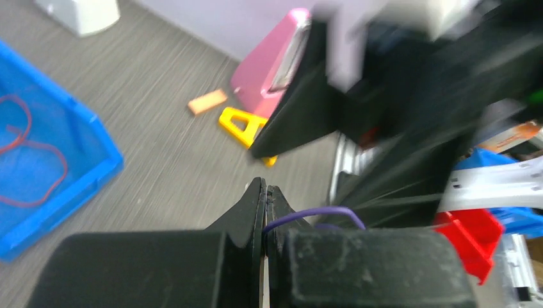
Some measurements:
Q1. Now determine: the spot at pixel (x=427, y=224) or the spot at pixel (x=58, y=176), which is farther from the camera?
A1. The spot at pixel (x=58, y=176)

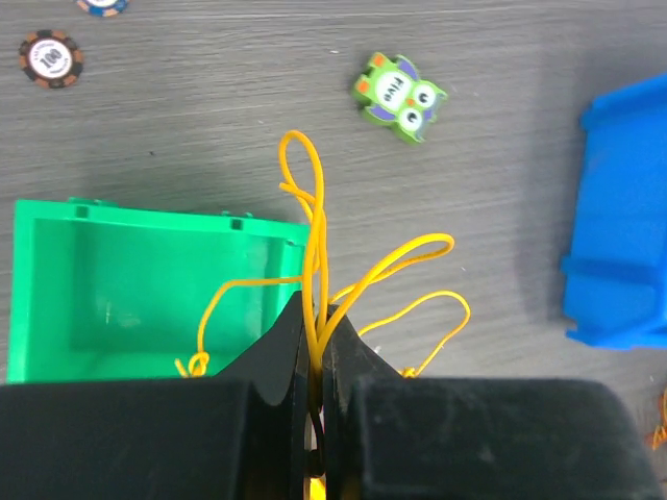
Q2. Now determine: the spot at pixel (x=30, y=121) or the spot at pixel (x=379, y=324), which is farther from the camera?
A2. The spot at pixel (x=379, y=324)

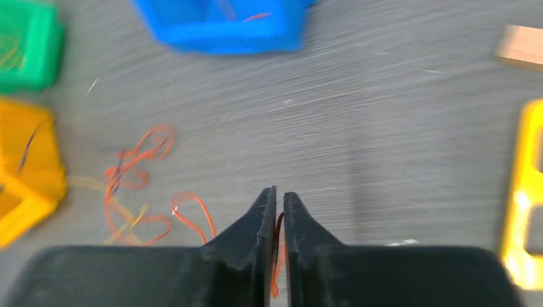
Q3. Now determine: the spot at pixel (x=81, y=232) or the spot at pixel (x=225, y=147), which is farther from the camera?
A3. The spot at pixel (x=81, y=232)

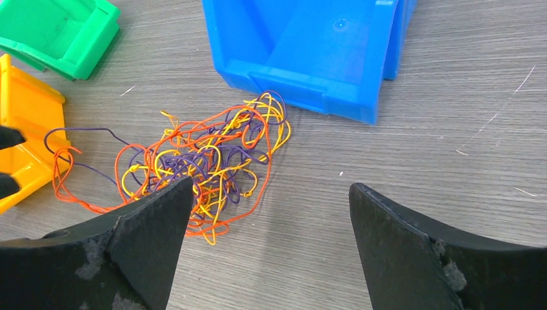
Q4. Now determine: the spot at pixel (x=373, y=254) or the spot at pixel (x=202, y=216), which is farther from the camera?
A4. The spot at pixel (x=202, y=216)

